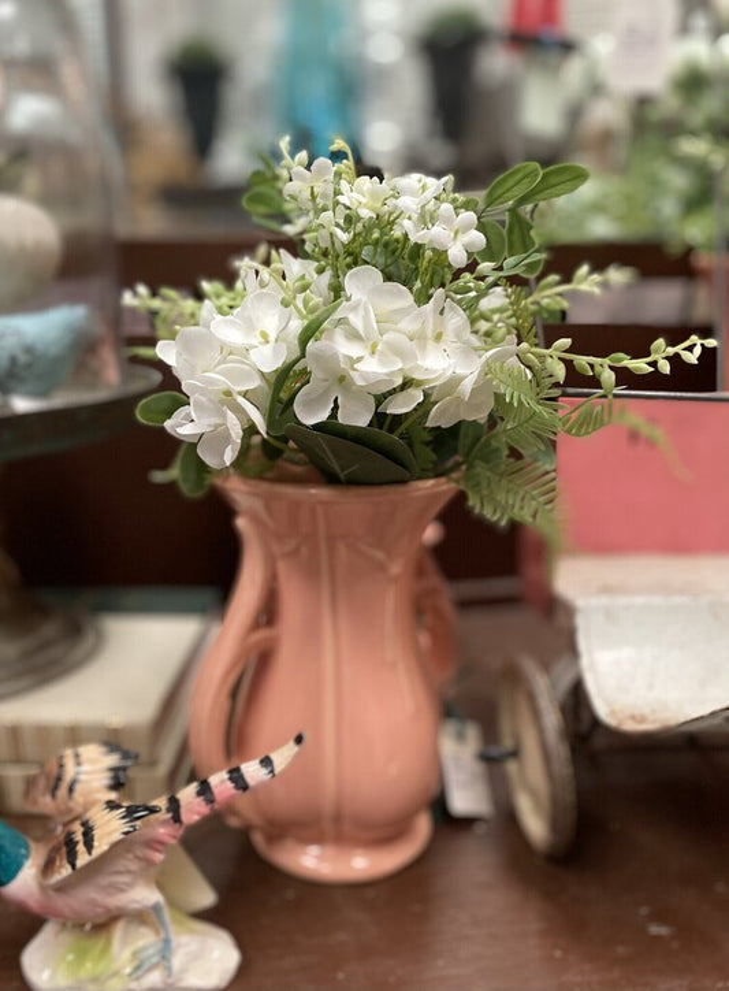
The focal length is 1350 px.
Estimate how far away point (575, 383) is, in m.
0.655
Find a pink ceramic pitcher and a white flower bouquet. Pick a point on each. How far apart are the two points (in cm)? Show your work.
Pink ceramic pitcher: pixel (333, 671), depth ≈ 74.4 cm
White flower bouquet: pixel (386, 338), depth ≈ 61.6 cm
Gap across the image ≈ 17.1 cm
Depth gap = 74.4 − 61.6 = 12.8 cm
Total distance = √(gap across the image² + depth gap²) = √(17.1² + 12.8²) = 21.4 cm
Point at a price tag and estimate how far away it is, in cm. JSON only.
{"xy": [464, 769], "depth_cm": 86.9}
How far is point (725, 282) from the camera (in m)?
0.971
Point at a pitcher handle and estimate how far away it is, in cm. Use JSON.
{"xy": [231, 653], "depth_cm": 75.2}
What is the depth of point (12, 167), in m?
0.880
